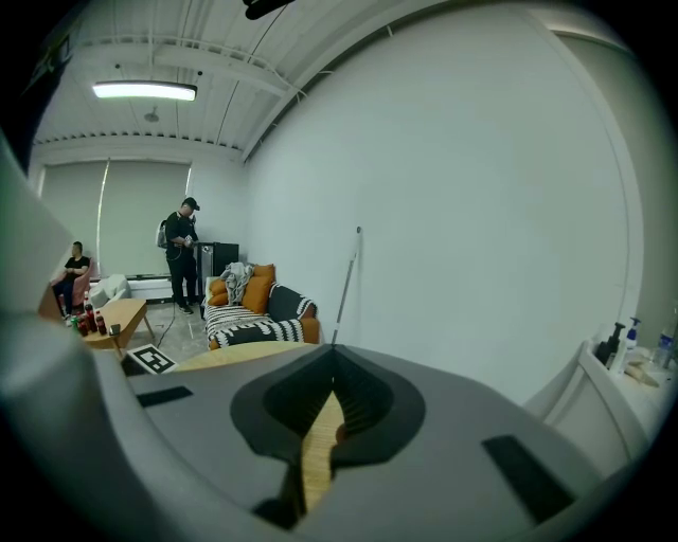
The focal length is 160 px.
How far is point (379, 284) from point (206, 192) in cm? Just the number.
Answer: 324.6
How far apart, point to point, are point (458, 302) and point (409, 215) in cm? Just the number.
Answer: 38.7
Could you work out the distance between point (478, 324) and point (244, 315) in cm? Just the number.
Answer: 155.5
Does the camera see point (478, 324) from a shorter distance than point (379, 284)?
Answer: Yes
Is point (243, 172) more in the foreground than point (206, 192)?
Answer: No
